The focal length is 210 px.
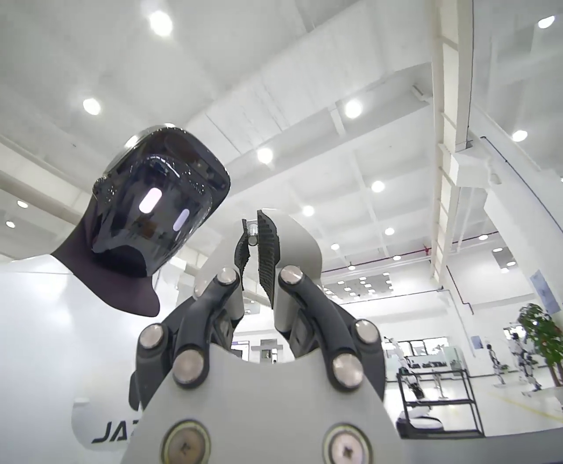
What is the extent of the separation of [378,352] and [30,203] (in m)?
5.64

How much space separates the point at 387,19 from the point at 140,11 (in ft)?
9.95

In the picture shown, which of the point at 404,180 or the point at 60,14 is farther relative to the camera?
the point at 404,180

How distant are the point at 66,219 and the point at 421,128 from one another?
7037 millimetres

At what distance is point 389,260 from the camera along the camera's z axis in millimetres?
6255

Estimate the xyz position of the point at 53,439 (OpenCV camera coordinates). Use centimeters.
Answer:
(-13.4, 13.6, 11.4)

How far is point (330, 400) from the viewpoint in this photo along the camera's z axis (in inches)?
2.01

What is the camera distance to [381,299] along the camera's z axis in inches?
238.38

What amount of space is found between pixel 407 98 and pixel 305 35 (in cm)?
196.8

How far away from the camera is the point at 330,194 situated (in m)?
4.56

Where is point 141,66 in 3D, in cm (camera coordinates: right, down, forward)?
(-176.4, -223.5, 284.5)

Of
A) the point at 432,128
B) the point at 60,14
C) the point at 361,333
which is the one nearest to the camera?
the point at 361,333

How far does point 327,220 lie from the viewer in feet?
17.00

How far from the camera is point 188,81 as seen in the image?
3.03 meters

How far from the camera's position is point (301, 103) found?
3.15 metres

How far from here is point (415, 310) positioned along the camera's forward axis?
5404 mm

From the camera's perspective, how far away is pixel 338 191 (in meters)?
4.51

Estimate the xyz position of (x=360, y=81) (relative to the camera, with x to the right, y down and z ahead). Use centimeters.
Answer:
(132.8, -207.2, 289.5)

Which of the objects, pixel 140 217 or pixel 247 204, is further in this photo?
pixel 247 204

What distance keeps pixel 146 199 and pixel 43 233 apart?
589.6cm

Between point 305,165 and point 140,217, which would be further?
point 305,165

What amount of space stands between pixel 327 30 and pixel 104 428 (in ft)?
11.74

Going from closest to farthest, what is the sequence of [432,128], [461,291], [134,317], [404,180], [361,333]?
[361,333]
[134,317]
[432,128]
[404,180]
[461,291]
